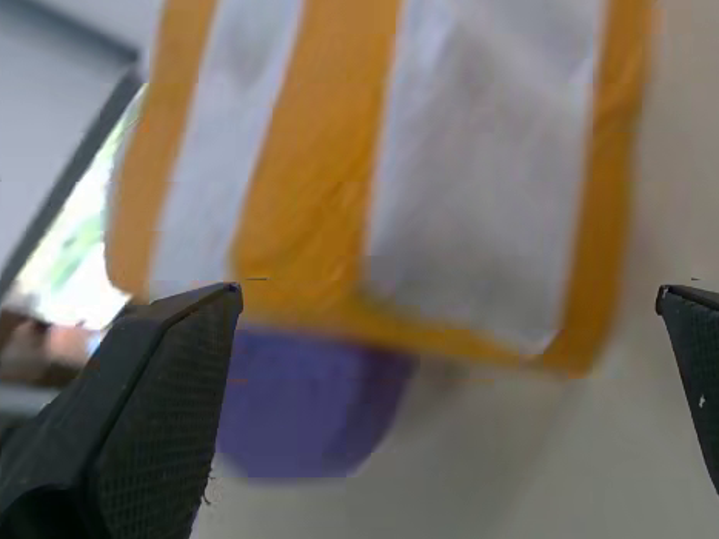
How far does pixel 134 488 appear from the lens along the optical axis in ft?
0.211

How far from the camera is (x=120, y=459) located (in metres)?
0.062

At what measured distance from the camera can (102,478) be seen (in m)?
0.058

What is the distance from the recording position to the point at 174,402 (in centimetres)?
7.4

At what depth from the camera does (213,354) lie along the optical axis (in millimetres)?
90

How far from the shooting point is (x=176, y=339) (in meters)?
0.076

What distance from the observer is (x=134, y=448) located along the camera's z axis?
0.064 m

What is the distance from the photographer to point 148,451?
67mm

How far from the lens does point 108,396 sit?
6.4 cm
